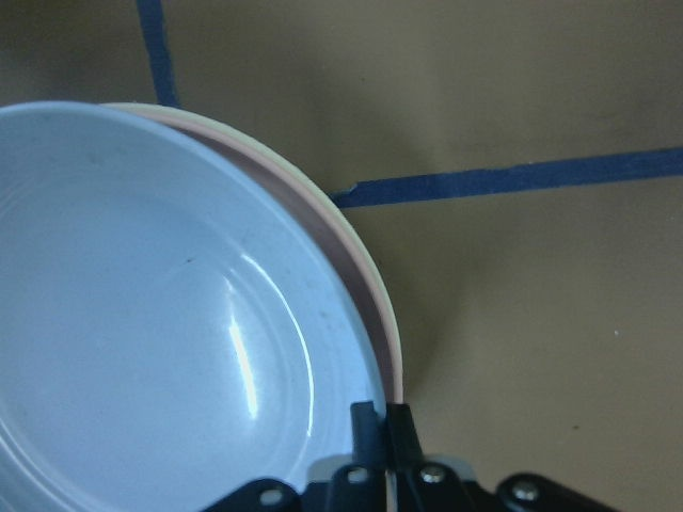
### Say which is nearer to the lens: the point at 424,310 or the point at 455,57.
The point at 455,57, I think.

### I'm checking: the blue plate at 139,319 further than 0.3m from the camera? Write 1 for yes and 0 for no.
0

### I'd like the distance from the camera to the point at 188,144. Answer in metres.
0.154m from the camera.

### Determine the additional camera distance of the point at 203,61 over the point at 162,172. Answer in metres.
Estimated 0.027m.

